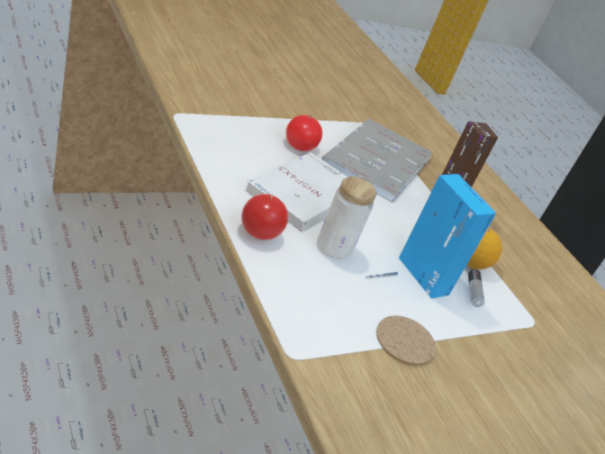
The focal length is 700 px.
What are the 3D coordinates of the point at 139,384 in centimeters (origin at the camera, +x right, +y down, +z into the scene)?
(-42.7, 41.3, 185.9)

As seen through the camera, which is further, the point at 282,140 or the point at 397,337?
the point at 282,140

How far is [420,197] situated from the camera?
131.8 centimetres

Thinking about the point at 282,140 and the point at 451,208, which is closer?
the point at 451,208

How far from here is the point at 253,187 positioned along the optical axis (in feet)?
3.795

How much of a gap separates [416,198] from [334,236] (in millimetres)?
300

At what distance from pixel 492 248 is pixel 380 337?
0.938 feet

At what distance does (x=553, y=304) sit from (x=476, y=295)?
0.557ft

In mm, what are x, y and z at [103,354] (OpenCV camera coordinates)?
(-532, 342, 1900)

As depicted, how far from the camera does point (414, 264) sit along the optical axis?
1.113 m

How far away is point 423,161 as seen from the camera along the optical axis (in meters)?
1.396

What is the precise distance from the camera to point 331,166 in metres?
1.302

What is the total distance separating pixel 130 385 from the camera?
1.849 metres

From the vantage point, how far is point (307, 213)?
3.725 feet

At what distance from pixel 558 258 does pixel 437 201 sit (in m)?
0.378

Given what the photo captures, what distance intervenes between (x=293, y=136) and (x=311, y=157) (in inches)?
2.02

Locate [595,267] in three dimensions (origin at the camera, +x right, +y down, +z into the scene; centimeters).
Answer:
(116.2, 16.2, 275.3)

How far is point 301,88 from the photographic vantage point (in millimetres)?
1532

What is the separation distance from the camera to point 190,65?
57.61 inches

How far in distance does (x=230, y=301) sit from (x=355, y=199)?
48.73 inches
